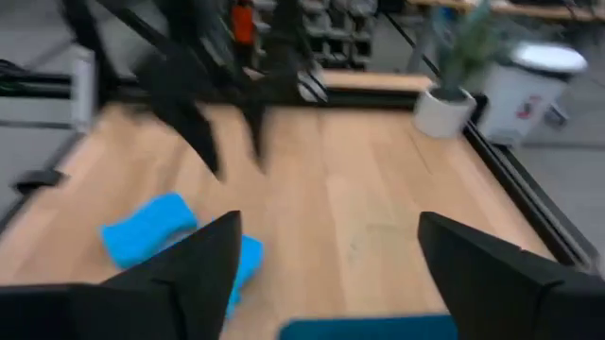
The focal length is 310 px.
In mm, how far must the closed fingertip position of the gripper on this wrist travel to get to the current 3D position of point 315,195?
362

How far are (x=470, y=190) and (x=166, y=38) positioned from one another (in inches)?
19.11

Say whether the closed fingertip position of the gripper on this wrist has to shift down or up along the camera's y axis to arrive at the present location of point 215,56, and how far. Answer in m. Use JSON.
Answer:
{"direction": "up", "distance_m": 0.114}

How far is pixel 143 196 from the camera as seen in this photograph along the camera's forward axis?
0.441 meters

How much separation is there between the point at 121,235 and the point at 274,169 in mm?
236

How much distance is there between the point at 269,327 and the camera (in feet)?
1.059

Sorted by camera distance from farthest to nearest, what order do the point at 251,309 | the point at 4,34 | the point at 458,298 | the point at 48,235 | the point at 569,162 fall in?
the point at 4,34 > the point at 569,162 > the point at 48,235 > the point at 251,309 > the point at 458,298

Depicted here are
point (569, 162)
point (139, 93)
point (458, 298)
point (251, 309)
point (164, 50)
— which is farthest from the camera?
point (569, 162)

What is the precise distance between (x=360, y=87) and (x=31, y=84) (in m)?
0.694

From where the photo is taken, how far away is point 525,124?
1.957 meters

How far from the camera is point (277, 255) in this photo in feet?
1.273

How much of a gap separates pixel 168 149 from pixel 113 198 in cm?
12.4

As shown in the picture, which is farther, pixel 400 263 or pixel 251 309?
pixel 400 263

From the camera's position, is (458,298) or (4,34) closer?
(458,298)

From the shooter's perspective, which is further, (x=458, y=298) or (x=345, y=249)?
(x=345, y=249)

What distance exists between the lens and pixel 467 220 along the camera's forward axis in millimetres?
455

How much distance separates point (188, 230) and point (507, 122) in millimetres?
2164

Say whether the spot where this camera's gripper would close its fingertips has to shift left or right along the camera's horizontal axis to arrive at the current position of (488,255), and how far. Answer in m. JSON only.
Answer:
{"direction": "right", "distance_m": 0.034}

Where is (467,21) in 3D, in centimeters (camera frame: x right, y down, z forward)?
(26.1, -23.9, 48.4)

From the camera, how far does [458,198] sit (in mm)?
488

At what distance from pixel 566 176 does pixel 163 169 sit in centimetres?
234.4

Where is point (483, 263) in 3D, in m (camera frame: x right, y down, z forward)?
(0.044, 0.023, 0.074)

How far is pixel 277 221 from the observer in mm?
428

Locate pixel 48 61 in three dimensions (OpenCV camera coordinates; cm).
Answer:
(-199.9, -85.4, 236.9)

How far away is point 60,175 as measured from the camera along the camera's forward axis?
1.483 feet

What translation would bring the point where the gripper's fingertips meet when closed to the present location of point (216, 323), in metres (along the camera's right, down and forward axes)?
(-0.035, 0.023, -0.026)

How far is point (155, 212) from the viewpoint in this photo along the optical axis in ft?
1.315
